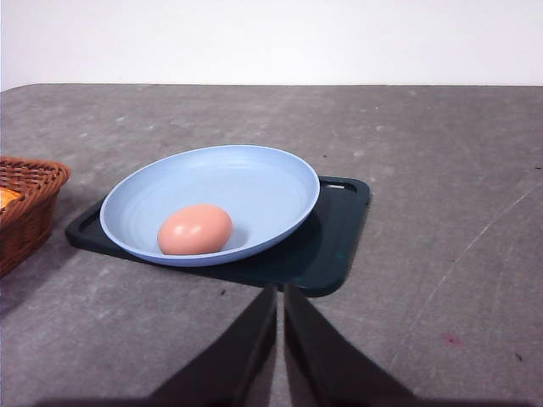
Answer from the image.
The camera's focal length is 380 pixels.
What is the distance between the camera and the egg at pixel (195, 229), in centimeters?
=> 28.9
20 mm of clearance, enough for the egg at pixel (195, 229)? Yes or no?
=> No
